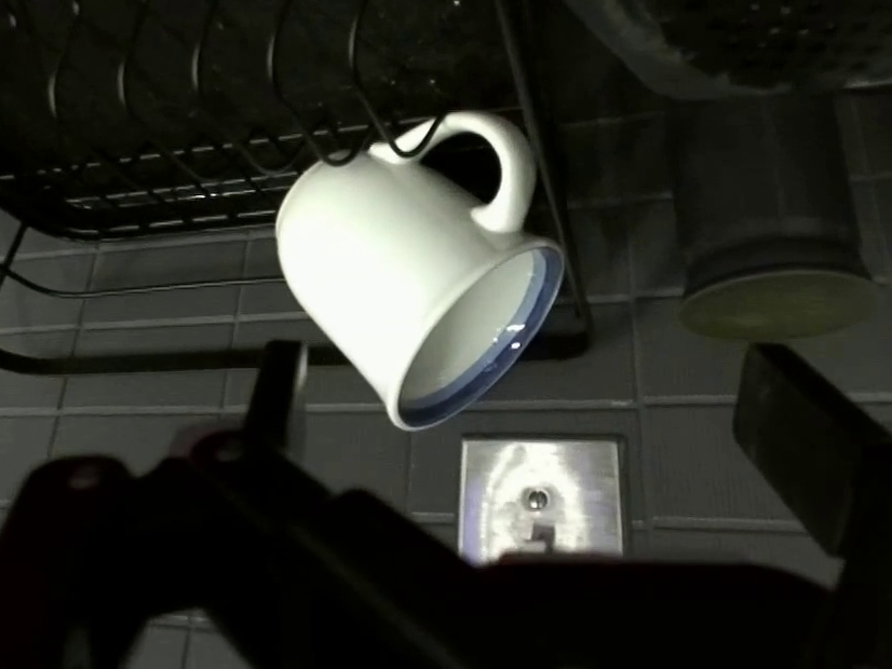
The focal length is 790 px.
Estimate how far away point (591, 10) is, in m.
0.159
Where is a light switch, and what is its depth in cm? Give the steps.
Position in the image: (543, 480)
Endpoints: (458, 500), (624, 501)
Size in the image = √((624 − 458)² + (501 − 500)²) = 166 px
Real size ≈ 6.7 cm
Depth = focal length × real size ÷ size in the image = 790 × 6.7 ÷ 166 = 31.9 cm
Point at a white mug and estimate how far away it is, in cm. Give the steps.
Position in the image: (382, 253)
Endpoints: (311, 316), (533, 236)
Size in the image = √((533 − 311)² + (316 − 236)²) = 236 px
Real size ≈ 9.1 cm
Depth = focal length × real size ÷ size in the image = 790 × 9.1 ÷ 236 = 30.5 cm
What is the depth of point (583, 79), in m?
0.331
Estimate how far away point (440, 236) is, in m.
0.287
